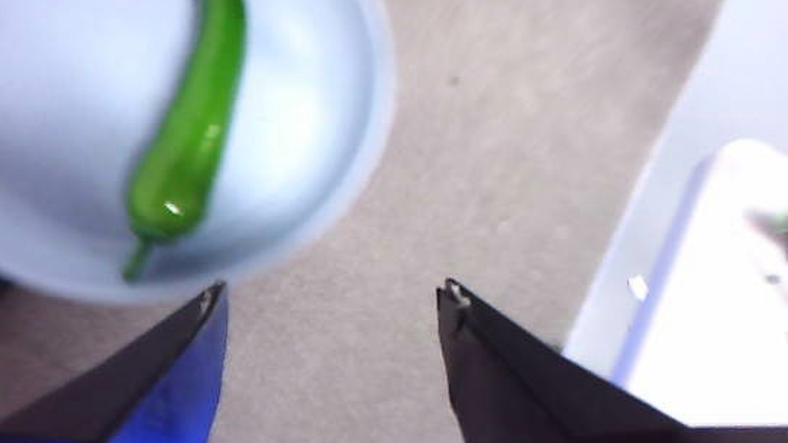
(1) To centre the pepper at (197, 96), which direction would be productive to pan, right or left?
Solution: left
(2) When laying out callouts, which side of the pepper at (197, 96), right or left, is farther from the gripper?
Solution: left
